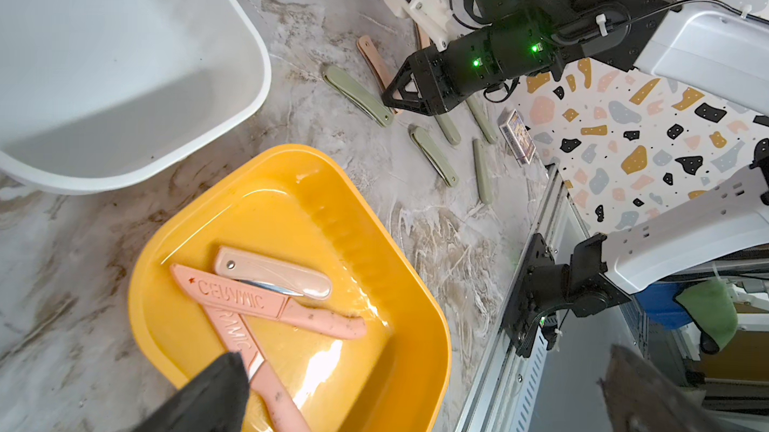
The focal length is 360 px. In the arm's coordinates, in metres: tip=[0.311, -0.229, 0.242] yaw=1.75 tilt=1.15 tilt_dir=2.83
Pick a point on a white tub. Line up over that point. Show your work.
White tub: at (92, 60)
Where the gripper would land: (179, 362)
Offset right in the picture: about -0.097 m
Offset up in the picture: about 0.170 m
Picture right, in the arm's axes = (cos(yaw), sin(yaw)) = (cos(1.75), sin(1.75)) = (-0.178, 0.984)
Picture up, in the arm's axes = (-sin(yaw), cos(yaw)) = (-0.984, -0.178)
Move = offset right * picture right + offset up * picture up = -0.097 * (-0.178, 0.984) + 0.170 * (-0.984, -0.178) = (-0.150, -0.126) m
Target = tip + move = (0.311, -0.229) + (-0.150, -0.126) = (0.161, -0.355) m
Length of the move = sqrt((-0.150)^2 + (-0.126)^2) = 0.196 m
Lined up already (within 0.02 m)? 0.196 >= 0.02, so no
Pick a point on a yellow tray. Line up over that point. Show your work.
Yellow tray: at (286, 208)
Where the gripper would land: (179, 362)
Offset right in the picture: about 0.051 m
Offset up in the picture: about 0.110 m
Picture right, in the arm's axes = (cos(yaw), sin(yaw)) = (cos(1.75), sin(1.75)) = (-0.178, 0.984)
Picture up, in the arm's axes = (-sin(yaw), cos(yaw)) = (-0.984, -0.178)
Move = offset right * picture right + offset up * picture up = 0.051 * (-0.178, 0.984) + 0.110 * (-0.984, -0.178) = (-0.117, 0.031) m
Target = tip + move = (0.311, -0.229) + (-0.117, 0.031) = (0.194, -0.198) m
Length of the move = sqrt((-0.117)^2 + 0.031^2) = 0.121 m
Lined up already (within 0.02 m)? 0.121 >= 0.02, so no
